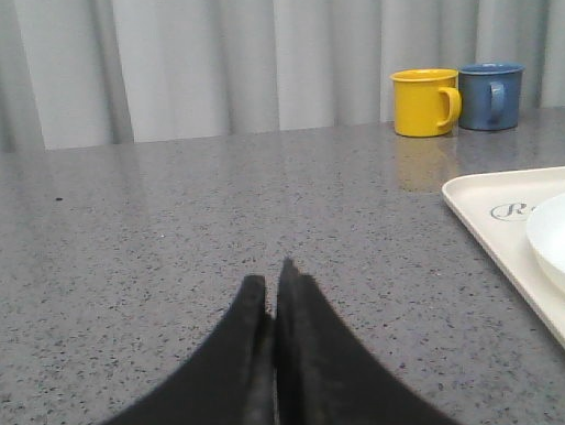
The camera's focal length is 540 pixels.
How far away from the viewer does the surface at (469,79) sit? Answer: 0.605 m
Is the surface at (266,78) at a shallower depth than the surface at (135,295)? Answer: nope
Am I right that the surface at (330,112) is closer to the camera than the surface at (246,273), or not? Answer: nope
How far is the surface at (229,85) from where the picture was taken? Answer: 0.706 m
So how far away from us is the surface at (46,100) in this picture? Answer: 0.694 m
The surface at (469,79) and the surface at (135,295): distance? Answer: 0.452 m
